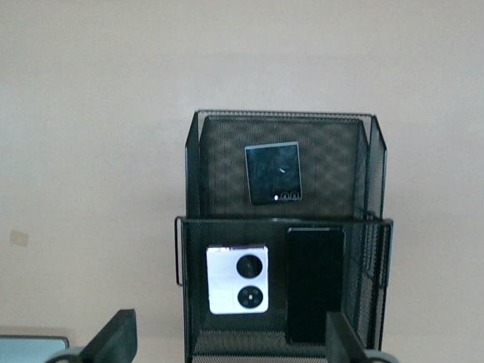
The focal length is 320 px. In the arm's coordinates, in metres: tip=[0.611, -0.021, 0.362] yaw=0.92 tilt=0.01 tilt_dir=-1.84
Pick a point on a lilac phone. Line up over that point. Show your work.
Lilac phone: at (237, 279)
Spot straight below the gripper: (249, 210)
Gap right in the picture ~ -0.012 m
Gap up in the picture ~ -0.063 m
Picture right, in the arm's axes = (cos(yaw), sin(yaw)) = (cos(0.92), sin(0.92)) = (0.606, 0.796)
Picture up, in the arm's axes = (-sin(yaw), cos(yaw)) = (-0.796, 0.606)
Move = gap right * picture right + gap up * picture up = -0.012 * (0.606, 0.796) + (-0.063) * (-0.796, 0.606) = (0.043, -0.048) m
Target = tip + move = (0.611, -0.021) + (0.043, -0.048) = (0.654, -0.069) m
Distance to move = sqrt(0.043**2 + (-0.048)**2) = 0.064 m
Lined up before the move (within 0.02 m)? 0.064 >= 0.02, so no
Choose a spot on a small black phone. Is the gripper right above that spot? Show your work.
Small black phone: at (274, 172)
Spot straight below the gripper: (249, 210)
Gap right in the picture ~ 0.037 m
Gap up in the picture ~ 0.064 m
Picture right, in the arm's axes = (cos(yaw), sin(yaw)) = (cos(0.92), sin(0.92)) = (0.606, 0.796)
Picture up, in the arm's axes = (-sin(yaw), cos(yaw)) = (-0.796, 0.606)
Move = gap right * picture right + gap up * picture up = 0.037 * (0.606, 0.796) + 0.064 * (-0.796, 0.606) = (-0.029, 0.068) m
Target = tip + move = (0.611, -0.021) + (-0.029, 0.068) = (0.582, 0.047) m
Distance to move = sqrt((-0.029)**2 + 0.068**2) = 0.074 m
Lined up (within 0.02 m)? 0.074 >= 0.02, so no
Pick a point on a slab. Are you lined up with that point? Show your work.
Slab: at (316, 285)
Spot straight below the gripper: (249, 210)
Gap right in the picture ~ 0.087 m
Gap up in the picture ~ -0.080 m
Picture right, in the arm's axes = (cos(yaw), sin(yaw)) = (cos(0.92), sin(0.92)) = (0.606, 0.796)
Picture up, in the arm's axes = (-sin(yaw), cos(yaw)) = (-0.796, 0.606)
Move = gap right * picture right + gap up * picture up = 0.087 * (0.606, 0.796) + (-0.080) * (-0.796, 0.606) = (0.116, 0.021) m
Target = tip + move = (0.611, -0.021) + (0.116, 0.021) = (0.727, 0.000) m
Distance to move = sqrt(0.116**2 + 0.021**2) = 0.118 m
Lined up (within 0.02 m)? 0.118 >= 0.02, so no
